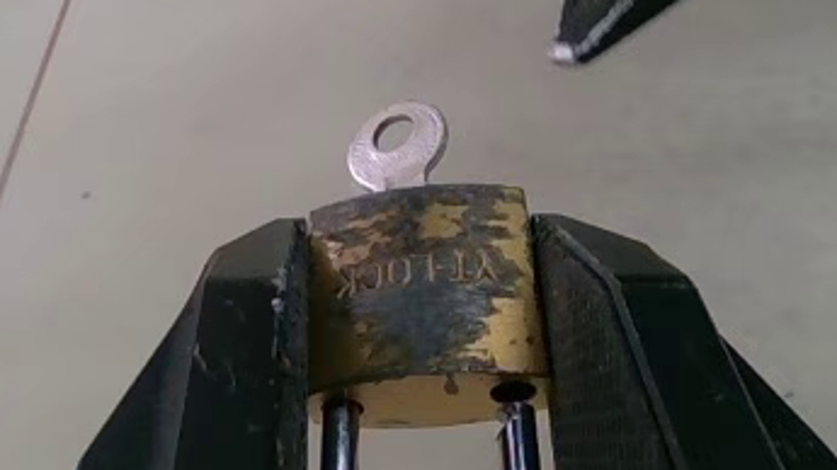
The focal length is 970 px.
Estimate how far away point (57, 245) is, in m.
0.231
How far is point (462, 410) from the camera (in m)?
0.095
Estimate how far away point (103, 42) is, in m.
0.273
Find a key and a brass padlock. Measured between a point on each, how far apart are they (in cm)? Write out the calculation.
Key: pixel (399, 146), depth: about 10.9 cm
Brass padlock: pixel (418, 306), depth: about 8.9 cm
Gap in the image plane: about 1.6 cm
Depth gap = 10.9 - 8.9 = 2.0 cm
Distance = sqrt(gap in the image plane^2 + depth gap^2) = sqrt(1.6^2 + 2.0^2) = 2.6 cm
